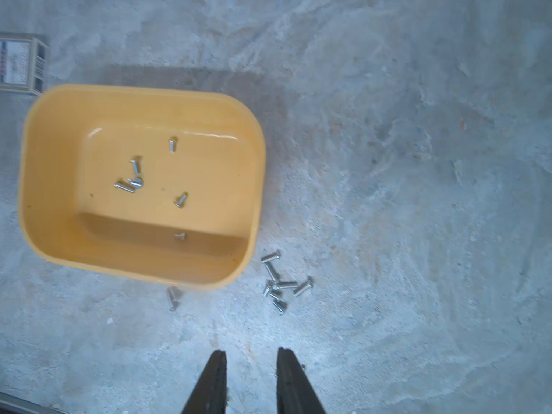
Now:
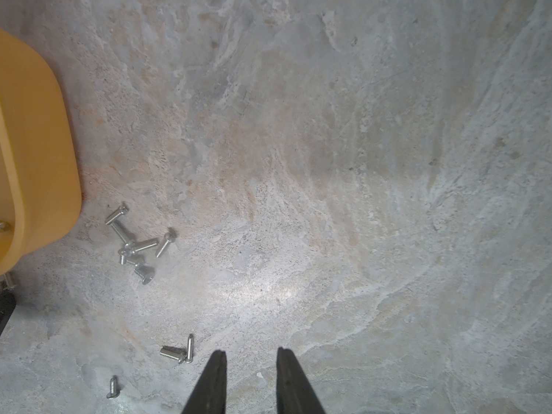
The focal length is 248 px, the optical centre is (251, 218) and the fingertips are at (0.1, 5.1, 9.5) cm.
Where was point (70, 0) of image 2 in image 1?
[281, 114]
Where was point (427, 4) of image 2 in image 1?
[527, 170]
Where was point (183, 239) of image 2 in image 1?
[317, 286]
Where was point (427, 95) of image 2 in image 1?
[522, 227]
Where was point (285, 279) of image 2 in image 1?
[393, 336]
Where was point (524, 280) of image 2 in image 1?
out of view
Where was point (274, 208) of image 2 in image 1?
[395, 279]
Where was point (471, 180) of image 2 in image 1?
[550, 293]
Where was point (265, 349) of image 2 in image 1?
[364, 391]
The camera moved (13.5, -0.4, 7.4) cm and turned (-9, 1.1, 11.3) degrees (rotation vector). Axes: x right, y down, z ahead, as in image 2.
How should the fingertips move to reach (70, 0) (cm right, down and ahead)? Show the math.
In image 1: (281, 114)
Lens distortion: small
With the camera's turn undone = (281, 114) rotated by (9, -1.1, -11.3) degrees = (252, 61)
Disparity in x = 252 - 70 = 182 px
Pixels from centre = 252 - 251 = 1 px
Depth = (focal length * move right - pixels from centre * move ahead) / disparity = (248 * 13.5 - 1 * 7.4) / 182 = (3348 - 7.4) / 182 = 3340.6 / 182 = 18.4 cm
Right of the camera: about -13.4 cm
Down from the camera: about -15.2 cm
From the fingertips = (right, down, depth) - fingertips = (-13.4, -15.2, 18.4) - (0.1, 5.1, 9.5) = (-13.5, -20.3, 8.9) cm
Between the fingers? no
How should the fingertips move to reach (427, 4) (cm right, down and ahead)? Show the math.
In image 1: (527, 170)
Lens distortion: small
With the camera's turn undone = (527, 170) rotated by (9, -1.1, -11.3) degrees = (514, 74)
Disparity in x = 514 - 427 = 87 px
Pixels from centre = 514 - 251 = 263 px
Depth = (focal length * move right - pixels from centre * move ahead) / disparity = (248 * 13.5 - 263 * 7.4) / 87 = (3348 - 1946.2) / 87 = 1401.8 / 87 = 16.1 cm
Right of the camera: about 11.4 cm
Down from the camera: about -13.0 cm
From the fingertips = (right, down, depth) - fingertips = (11.4, -13.0, 16.1) - (0.1, 5.1, 9.5) = (11.3, -18.1, 6.6) cm
Between the fingers? no
